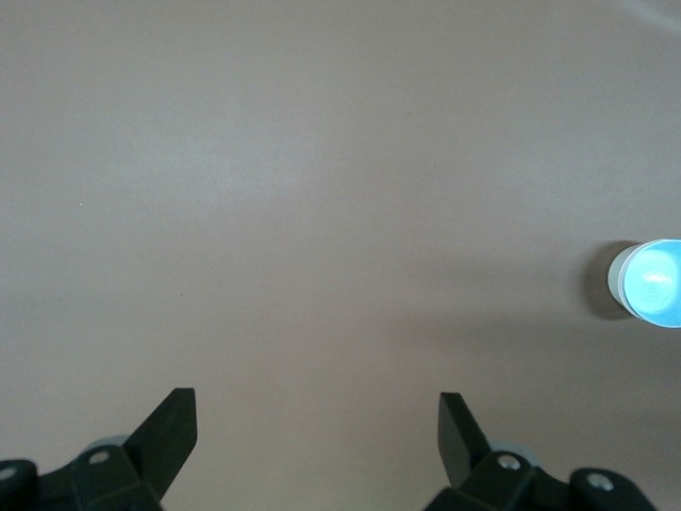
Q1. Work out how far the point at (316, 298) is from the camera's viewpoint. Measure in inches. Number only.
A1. 25.0

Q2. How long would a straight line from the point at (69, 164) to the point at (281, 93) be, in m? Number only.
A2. 0.343

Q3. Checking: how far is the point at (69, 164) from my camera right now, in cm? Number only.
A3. 62.5

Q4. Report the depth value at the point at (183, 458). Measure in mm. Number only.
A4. 140

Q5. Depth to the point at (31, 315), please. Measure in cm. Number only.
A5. 65.4

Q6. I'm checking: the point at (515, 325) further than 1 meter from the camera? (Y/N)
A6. N.

